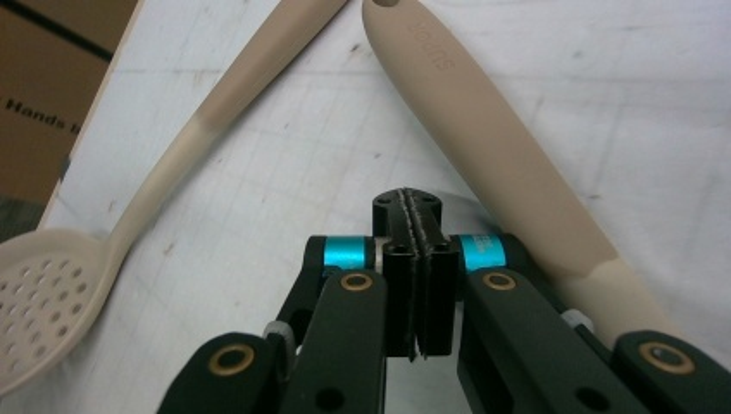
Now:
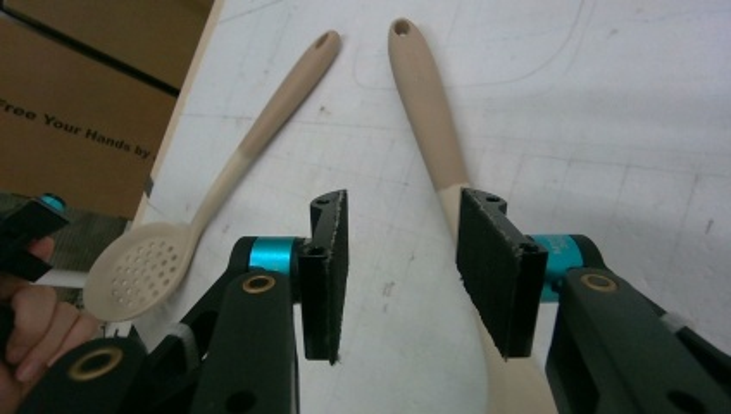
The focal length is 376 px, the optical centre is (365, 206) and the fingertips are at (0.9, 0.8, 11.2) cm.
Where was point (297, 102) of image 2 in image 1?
[304, 40]
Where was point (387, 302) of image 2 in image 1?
out of view
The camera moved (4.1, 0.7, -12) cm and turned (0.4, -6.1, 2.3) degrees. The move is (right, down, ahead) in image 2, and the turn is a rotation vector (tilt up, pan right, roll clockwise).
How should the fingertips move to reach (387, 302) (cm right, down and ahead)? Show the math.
Same point in image 1: out of view, so can't triangulate
Estimated depth ≈ 19.1 cm
Right of the camera = (x - centre x) * depth / focal length = (387 - 365) * 19.1 / 376 = 1.1 cm
Down from the camera = (y - centre y) * depth / focal length = (302 - 206) * 19.1 / 376 = 4.9 cm
Offset = (right, down, depth) - fingertips = (1.1, 4.9, 19.1) - (0.9, 0.8, 11.2) = (0.2, 4.1, 7.9) cm
Between the fingers? no
